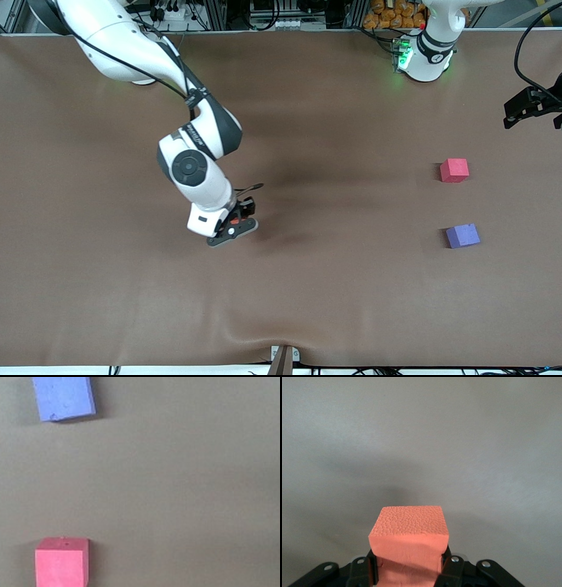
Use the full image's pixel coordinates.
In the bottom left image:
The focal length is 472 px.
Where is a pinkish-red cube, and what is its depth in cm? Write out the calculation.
Location: (61, 567)
Endpoints: (34, 567), (89, 567)
Span in the image = 89 - 34 = 55 px
Real span ≈ 6.8 cm
Distance = focal length · real span / span in the image = 472 · 6.8 / 55 = 58.4 cm
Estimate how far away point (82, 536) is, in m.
0.632
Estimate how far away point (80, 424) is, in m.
0.603
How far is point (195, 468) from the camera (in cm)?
60.9
